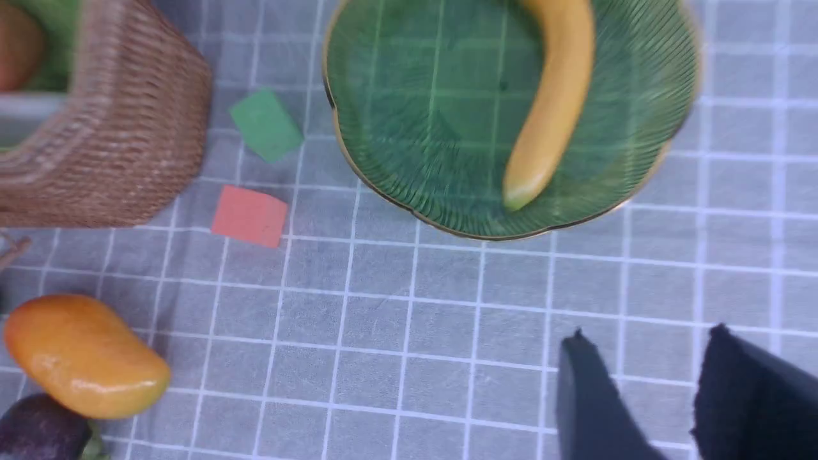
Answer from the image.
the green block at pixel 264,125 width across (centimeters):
3.8
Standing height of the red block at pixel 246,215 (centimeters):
3.7
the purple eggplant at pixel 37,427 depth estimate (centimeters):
38.4
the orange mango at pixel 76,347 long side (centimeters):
11.1
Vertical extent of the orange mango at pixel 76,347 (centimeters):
6.0
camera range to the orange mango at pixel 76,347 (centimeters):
38.8
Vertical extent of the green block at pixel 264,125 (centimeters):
3.4
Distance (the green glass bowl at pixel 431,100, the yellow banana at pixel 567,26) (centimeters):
11.1
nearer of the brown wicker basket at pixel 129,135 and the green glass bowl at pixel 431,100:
brown wicker basket
